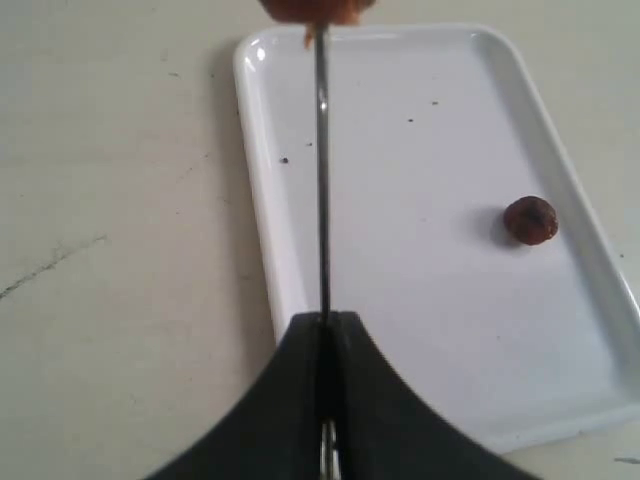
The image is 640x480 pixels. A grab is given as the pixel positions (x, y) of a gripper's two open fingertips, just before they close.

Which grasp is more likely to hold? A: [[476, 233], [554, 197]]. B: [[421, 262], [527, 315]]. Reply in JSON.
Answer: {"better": "A", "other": "misses"}

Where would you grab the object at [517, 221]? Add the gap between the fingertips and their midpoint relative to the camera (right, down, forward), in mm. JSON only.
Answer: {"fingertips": [[493, 194], [556, 260]], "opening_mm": 50, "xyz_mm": [117, 5, 282]}

